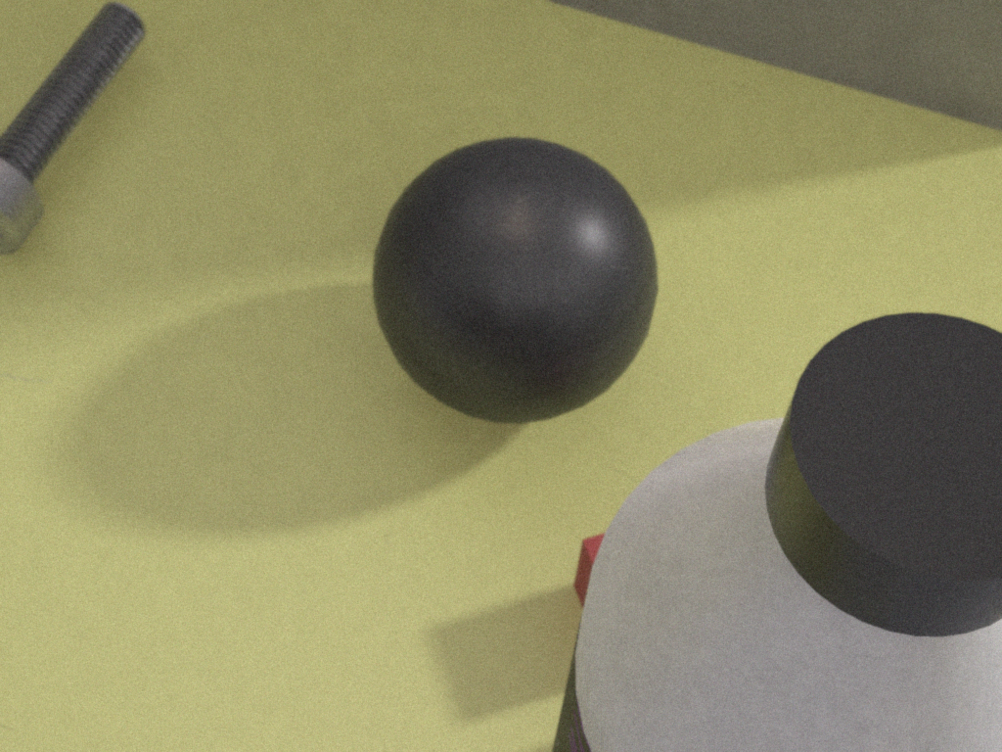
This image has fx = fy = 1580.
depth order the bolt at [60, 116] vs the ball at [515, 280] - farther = the bolt
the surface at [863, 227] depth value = 36.2 cm
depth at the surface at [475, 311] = 28.8 cm
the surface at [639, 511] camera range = 19.4 cm
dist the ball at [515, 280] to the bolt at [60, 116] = 12.5 cm
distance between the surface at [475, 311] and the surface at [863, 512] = 14.7 cm
